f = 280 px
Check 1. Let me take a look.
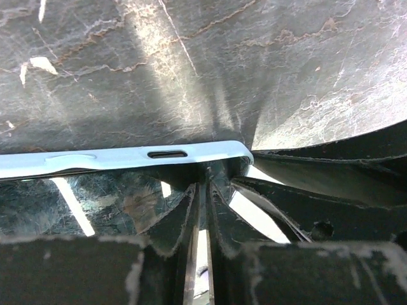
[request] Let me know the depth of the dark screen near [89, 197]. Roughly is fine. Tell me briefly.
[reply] Estimated at 13 cm.
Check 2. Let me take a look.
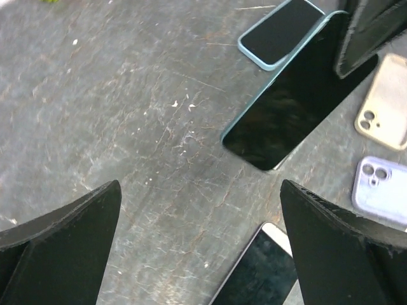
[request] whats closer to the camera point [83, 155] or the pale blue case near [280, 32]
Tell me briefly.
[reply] Pretty sure it's point [83, 155].
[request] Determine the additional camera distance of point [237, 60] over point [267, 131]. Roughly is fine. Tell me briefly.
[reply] Roughly 19 cm farther from the camera.
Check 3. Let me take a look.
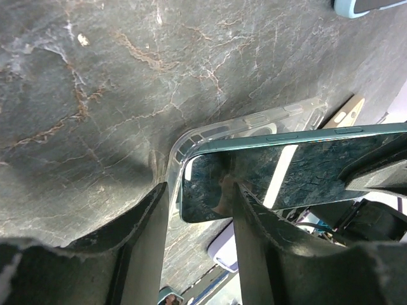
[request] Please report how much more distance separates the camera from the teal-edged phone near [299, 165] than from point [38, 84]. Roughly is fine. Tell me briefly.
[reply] The teal-edged phone near [299, 165] is 8 cm farther back.
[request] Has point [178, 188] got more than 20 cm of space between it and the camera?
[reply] No.
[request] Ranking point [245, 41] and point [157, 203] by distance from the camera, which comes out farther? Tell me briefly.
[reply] Point [245, 41] is farther.
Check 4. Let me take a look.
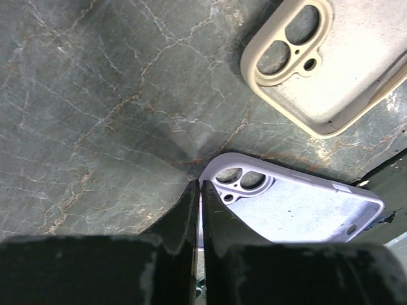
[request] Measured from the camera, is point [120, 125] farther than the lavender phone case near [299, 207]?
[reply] No.
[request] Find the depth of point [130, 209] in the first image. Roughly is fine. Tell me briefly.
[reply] 14 cm.
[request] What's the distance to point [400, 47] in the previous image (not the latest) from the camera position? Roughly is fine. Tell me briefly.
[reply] 35 cm, roughly.
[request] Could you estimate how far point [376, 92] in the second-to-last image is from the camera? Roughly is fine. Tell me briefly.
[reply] It's 40 cm away.
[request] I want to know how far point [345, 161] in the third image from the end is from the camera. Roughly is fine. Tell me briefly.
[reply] 38 cm from the camera.
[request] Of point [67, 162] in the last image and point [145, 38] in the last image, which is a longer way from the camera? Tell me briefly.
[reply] Point [67, 162] in the last image is more distant.
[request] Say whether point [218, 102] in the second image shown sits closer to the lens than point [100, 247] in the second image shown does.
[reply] No.
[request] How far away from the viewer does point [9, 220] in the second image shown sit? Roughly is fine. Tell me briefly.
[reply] It's about 36 cm away.
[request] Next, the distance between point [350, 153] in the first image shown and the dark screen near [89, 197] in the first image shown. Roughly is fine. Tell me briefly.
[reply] Roughly 11 cm in a straight line.
